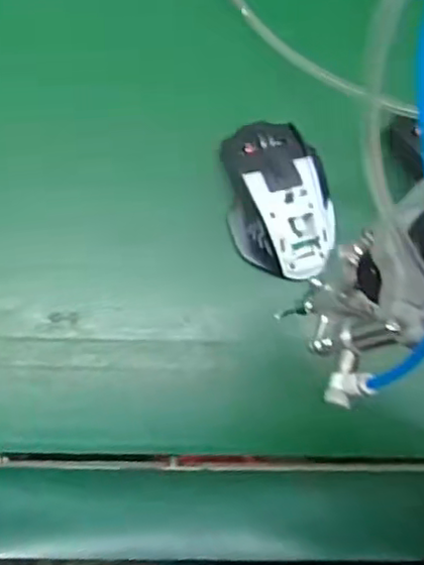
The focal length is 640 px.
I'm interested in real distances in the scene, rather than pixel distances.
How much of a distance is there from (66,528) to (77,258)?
35.5 centimetres

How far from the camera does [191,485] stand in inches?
17.27

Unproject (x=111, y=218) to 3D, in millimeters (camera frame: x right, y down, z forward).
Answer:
(-115, -74, 720)

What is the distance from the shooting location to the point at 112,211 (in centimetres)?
71.8

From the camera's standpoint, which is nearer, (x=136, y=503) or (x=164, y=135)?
(x=136, y=503)

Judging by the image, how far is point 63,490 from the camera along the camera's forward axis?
16.96 inches

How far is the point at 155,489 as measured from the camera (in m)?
0.434

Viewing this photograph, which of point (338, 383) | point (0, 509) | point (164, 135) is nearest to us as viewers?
point (338, 383)

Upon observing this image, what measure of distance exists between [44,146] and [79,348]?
340 mm

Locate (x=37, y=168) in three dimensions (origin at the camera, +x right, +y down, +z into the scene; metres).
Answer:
(-0.200, -0.130, 0.712)

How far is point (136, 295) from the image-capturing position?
72.5cm

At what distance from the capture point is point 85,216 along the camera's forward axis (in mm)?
723

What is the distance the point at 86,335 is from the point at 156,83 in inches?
13.22

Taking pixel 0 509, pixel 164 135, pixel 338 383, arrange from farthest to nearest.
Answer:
1. pixel 164 135
2. pixel 0 509
3. pixel 338 383

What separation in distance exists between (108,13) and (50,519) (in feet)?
1.629

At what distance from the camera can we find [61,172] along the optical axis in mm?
713

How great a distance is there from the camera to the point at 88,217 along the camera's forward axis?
723 mm

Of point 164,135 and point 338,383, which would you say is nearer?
point 338,383

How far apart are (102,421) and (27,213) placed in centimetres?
34.5

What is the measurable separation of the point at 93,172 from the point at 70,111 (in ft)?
0.242

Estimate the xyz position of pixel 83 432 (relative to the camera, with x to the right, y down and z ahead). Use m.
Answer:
(-0.088, 0.098, 0.458)

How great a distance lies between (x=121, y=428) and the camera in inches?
17.64

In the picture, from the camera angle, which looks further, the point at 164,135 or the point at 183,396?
the point at 164,135
